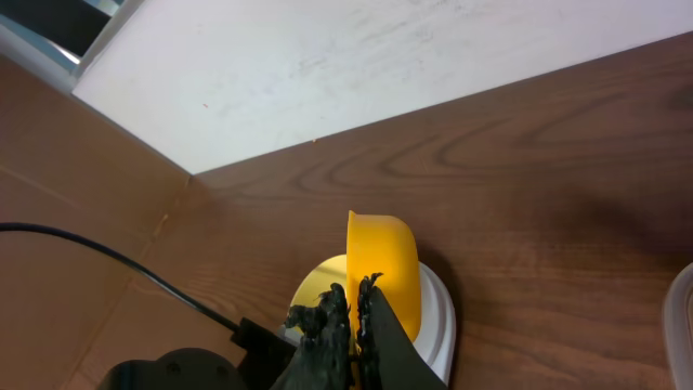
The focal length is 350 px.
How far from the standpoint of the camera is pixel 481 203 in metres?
0.393

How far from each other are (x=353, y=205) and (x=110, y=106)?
70.5 cm

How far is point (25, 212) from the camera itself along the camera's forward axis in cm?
75.7

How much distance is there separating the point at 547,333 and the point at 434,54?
349 millimetres

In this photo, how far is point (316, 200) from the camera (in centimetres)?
58.7

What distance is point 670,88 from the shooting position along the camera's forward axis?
33.7 centimetres

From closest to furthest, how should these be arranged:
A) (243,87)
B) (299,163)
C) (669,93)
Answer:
(669,93) < (243,87) < (299,163)

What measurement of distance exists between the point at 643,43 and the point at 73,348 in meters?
1.140

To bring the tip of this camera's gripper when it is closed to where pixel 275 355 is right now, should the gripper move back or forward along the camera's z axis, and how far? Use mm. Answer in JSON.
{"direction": "forward", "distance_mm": 167}

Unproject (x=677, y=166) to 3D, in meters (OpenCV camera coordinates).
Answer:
(0.286, -0.023, 0.298)

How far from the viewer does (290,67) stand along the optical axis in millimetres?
563

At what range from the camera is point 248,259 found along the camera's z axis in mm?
614

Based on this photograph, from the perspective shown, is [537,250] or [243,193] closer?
[537,250]

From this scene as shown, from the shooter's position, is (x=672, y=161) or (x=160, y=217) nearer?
(x=672, y=161)

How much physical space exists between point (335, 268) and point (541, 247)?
0.652 feet

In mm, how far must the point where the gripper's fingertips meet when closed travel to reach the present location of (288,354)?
189

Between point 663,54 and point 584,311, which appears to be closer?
point 584,311

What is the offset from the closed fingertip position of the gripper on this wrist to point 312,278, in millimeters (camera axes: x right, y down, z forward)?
(-32, 55, 271)

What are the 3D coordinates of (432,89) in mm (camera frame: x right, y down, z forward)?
(130, -151, 512)

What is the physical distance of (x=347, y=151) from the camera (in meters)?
0.612

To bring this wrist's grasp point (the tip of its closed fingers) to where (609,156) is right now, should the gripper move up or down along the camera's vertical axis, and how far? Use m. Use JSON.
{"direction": "up", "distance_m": 0.070}

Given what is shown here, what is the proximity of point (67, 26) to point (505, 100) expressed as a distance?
2.838 ft

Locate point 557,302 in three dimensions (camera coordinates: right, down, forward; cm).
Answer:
(18.1, 9.3, 29.5)

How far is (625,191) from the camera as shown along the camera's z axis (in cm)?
31.1

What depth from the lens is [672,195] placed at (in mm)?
288

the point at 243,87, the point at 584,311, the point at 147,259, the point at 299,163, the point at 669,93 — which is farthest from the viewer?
the point at 147,259

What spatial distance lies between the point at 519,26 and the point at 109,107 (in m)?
0.900
